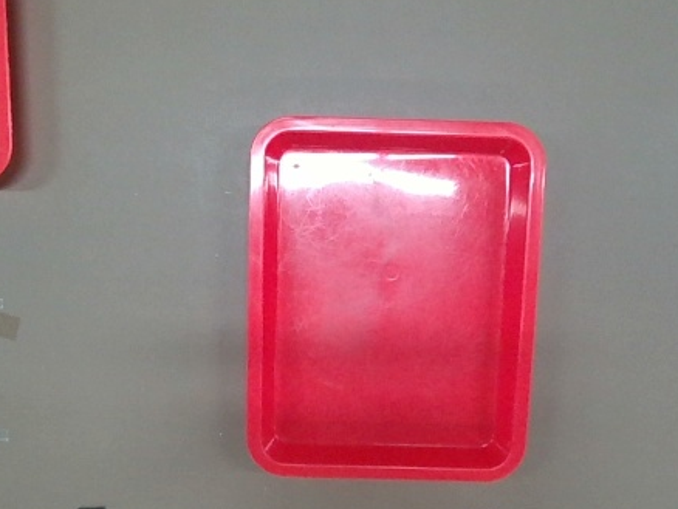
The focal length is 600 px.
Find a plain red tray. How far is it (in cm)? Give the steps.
Location: (397, 297)
Edge pixels: (388, 478), (399, 121)
Size in pixels = √((399 − 388)² + (478 − 121)²) = 357 px
True size ≈ 32.9 cm
Distance = focal length × true size / size in pixels = 600 × 32.9 / 357 = 55.3 cm
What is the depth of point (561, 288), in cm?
57.4
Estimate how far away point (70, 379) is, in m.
0.59
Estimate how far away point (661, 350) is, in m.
0.58
